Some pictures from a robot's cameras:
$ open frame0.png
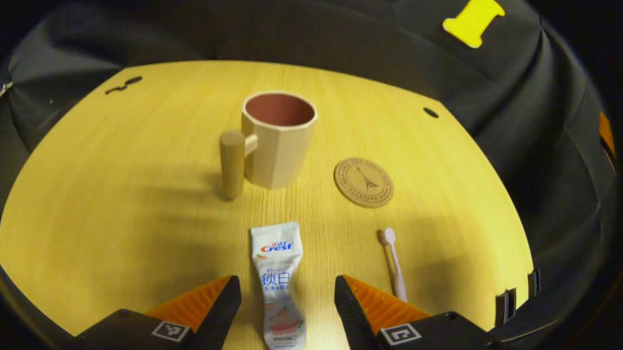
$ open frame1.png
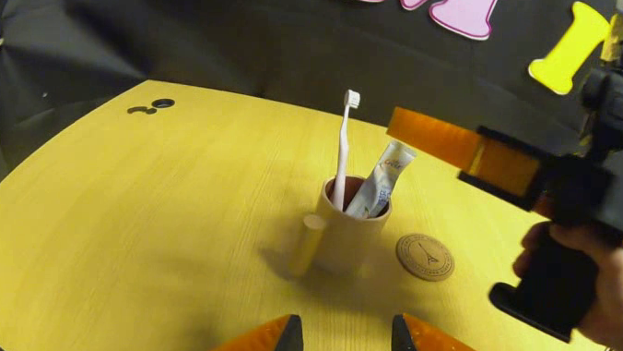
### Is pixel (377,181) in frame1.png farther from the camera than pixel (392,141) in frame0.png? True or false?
false

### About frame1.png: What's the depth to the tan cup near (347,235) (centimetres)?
29.2 cm

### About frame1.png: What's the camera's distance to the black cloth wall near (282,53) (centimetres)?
59.6 cm

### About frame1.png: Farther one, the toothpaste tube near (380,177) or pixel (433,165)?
pixel (433,165)

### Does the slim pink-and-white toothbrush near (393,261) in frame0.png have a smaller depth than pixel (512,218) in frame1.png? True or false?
true

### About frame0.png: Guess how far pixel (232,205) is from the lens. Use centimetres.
23.6 cm

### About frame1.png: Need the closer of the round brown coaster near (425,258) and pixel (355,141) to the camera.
the round brown coaster near (425,258)

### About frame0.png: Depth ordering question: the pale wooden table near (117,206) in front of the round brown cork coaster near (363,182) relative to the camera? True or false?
true

